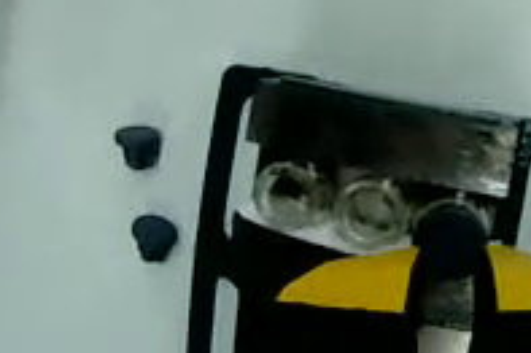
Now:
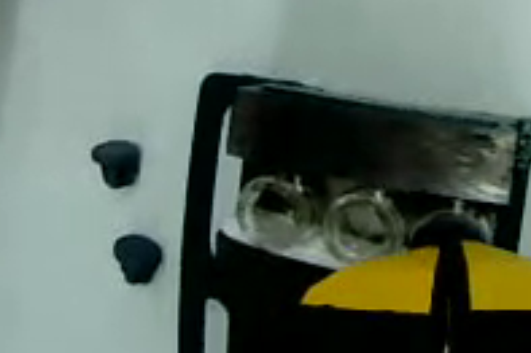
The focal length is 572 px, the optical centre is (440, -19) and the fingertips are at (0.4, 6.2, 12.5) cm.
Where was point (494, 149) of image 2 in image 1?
[496, 145]
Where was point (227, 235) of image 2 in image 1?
[243, 217]
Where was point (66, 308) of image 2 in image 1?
[79, 284]
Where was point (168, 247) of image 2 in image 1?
[184, 227]
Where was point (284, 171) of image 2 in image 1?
[299, 158]
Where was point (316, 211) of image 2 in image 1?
[328, 197]
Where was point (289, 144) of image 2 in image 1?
[305, 133]
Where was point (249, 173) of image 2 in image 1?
[266, 159]
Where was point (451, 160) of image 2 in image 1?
[454, 154]
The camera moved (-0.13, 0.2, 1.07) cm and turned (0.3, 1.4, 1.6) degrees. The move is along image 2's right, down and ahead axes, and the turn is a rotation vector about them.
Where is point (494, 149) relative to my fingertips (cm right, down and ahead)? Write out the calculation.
In image 1: (496, 145)
Lens distortion: small
With the camera's turn undone = (496, 145) rotated by (-0.3, -1.4, -1.6) degrees = (487, 146)
Shift in x = 487 - 494 = -7 px, too small to triangulate
Depth ~ 14.4 cm
Right of the camera ~ 1.4 cm
Down from the camera ~ 4.4 cm
From the fingertips = (right, down, depth) - fingertips = (1.4, 4.4, 14.4) - (0.4, 6.2, 12.5) = (1.0, -1.8, 1.9) cm
Would closing now pinch that exact spot? no
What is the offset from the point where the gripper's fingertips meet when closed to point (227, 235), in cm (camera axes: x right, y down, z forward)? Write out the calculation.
In image 1: (243, 217)
Lens distortion: too large to triangulate
Depth ~ 13.8 cm
Right of the camera ~ -5.8 cm
Down from the camera ~ 7.0 cm
From the fingertips = (right, down, depth) - fingertips = (-5.8, 7.0, 13.8) - (0.4, 6.2, 12.5) = (-6.2, 0.8, 1.3) cm
Would closing now pinch that exact spot? no
